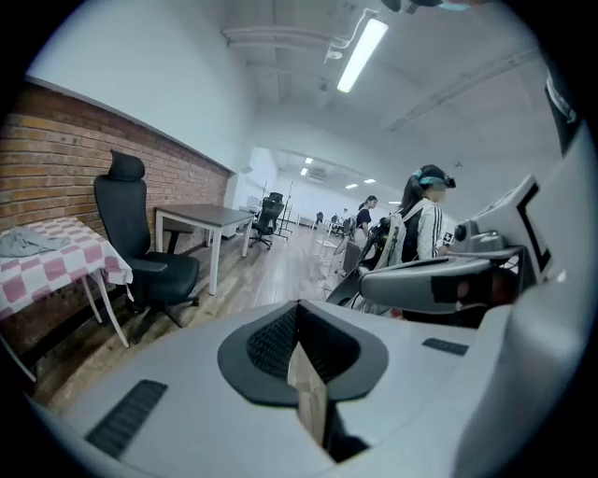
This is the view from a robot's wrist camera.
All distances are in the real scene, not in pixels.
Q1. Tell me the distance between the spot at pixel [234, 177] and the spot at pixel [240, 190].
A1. 34.9 cm

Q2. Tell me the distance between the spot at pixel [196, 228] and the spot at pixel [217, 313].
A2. 141.4 cm

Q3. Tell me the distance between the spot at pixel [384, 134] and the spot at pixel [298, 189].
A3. 338.4 cm

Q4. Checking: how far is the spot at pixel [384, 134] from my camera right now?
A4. 243.5 cm

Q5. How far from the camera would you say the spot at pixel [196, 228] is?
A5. 188.1 cm

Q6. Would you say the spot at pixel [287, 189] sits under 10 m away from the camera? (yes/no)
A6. yes

